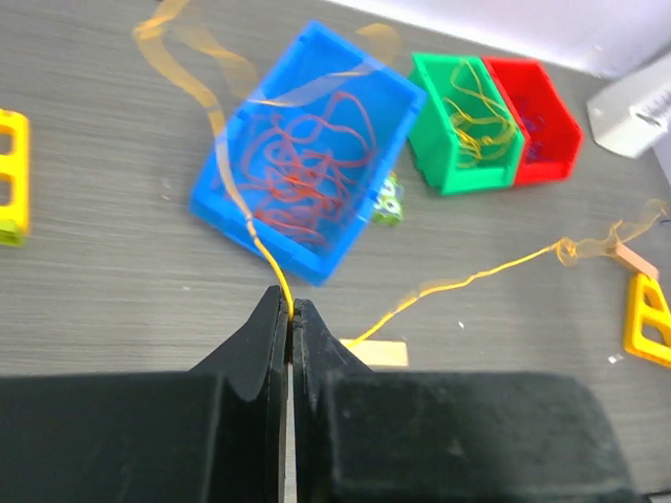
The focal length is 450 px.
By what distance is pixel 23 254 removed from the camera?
0.384m

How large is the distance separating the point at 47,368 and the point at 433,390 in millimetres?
414

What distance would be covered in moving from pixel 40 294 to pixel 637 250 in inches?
31.76

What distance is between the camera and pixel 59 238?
40.1 centimetres

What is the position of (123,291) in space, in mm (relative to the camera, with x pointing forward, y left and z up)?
(405, 197, -37)

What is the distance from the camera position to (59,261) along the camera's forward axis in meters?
0.393

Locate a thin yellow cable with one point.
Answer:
(474, 279)

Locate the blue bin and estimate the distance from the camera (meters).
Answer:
(224, 204), 0.420 meters

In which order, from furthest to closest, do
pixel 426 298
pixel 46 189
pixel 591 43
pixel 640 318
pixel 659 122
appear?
pixel 591 43, pixel 659 122, pixel 640 318, pixel 426 298, pixel 46 189

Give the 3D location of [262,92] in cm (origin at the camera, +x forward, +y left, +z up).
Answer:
(42.3, 6.9, 15.0)

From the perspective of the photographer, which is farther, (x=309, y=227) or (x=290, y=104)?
(x=290, y=104)

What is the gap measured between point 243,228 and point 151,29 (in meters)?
0.314

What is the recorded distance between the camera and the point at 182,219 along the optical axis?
45.8 centimetres

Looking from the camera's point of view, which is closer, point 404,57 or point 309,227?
point 309,227

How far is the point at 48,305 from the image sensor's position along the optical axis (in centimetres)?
37.5

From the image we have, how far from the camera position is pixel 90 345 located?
1.232 feet

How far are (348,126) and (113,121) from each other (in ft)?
0.899

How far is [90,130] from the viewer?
0.457 meters

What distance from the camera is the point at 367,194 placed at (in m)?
0.421
